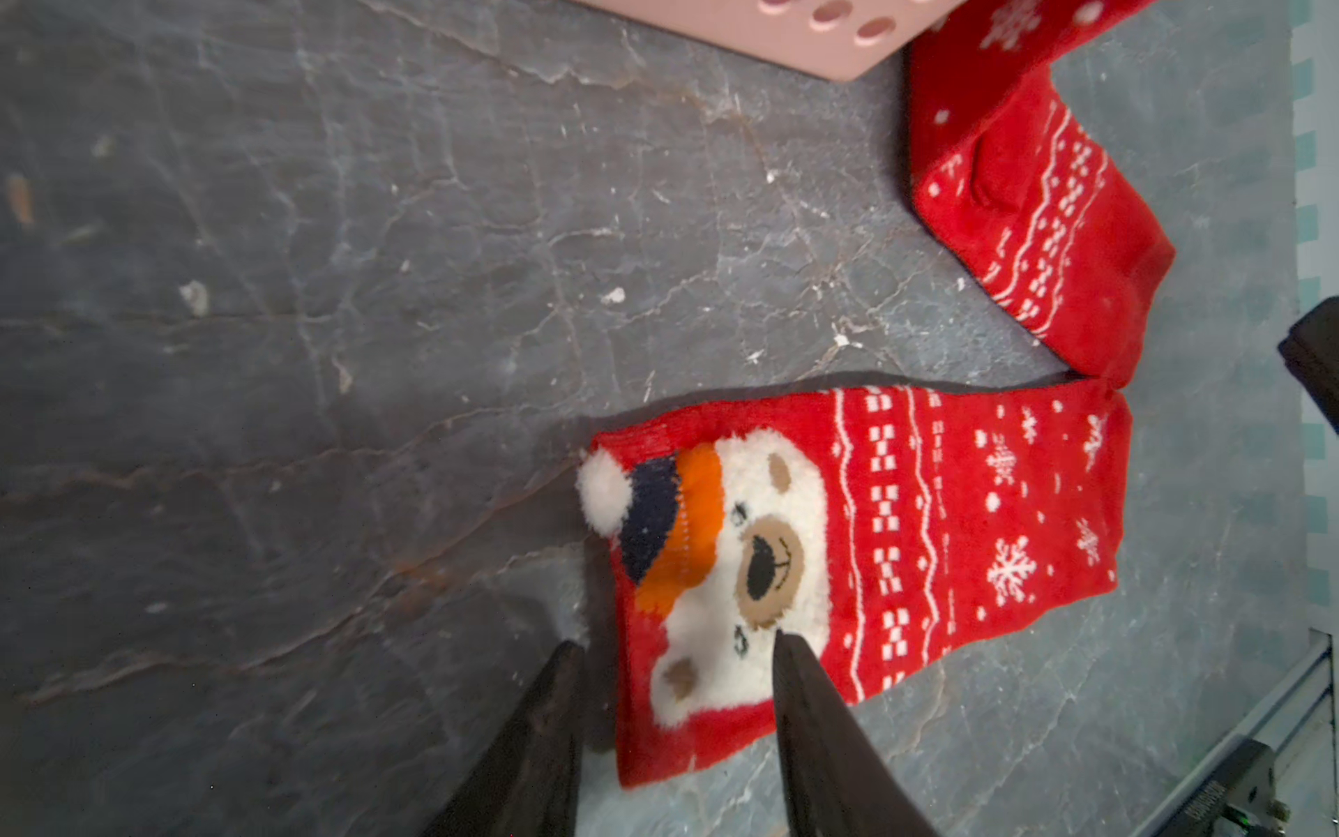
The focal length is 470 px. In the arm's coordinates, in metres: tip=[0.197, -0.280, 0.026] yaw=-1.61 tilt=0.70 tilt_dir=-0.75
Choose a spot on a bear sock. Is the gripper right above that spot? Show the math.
Bear sock: at (943, 521)
Going straight down, the gripper lands at: (664, 659)
Offset right in the picture ≈ 0.099 m
Offset up in the picture ≈ 0.018 m
Picture right, in the arm's axes = (cos(yaw), sin(yaw)) = (cos(-1.61), sin(-1.61)) = (-0.039, -0.999)
Picture up, in the arm's axes = (-sin(yaw), cos(yaw)) = (0.999, -0.039)
Move = offset right × picture right + offset up × picture up = 0.099 × (-0.039, -0.999) + 0.018 × (0.999, -0.039) = (0.014, -0.100) m
Goal = tip + move = (0.197, -0.280) + (0.014, -0.100) = (0.211, -0.380) m
Distance to move = √(0.014² + (-0.100)²) = 0.101 m
Lined up (within 0.02 m)? 0.101 ≥ 0.02, so no
